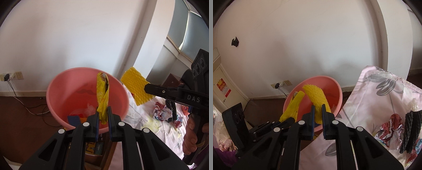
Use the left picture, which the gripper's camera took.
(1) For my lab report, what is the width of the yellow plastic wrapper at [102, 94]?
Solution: Looks like 1.8 cm.
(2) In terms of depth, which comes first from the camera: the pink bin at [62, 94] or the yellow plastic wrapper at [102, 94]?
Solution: the yellow plastic wrapper
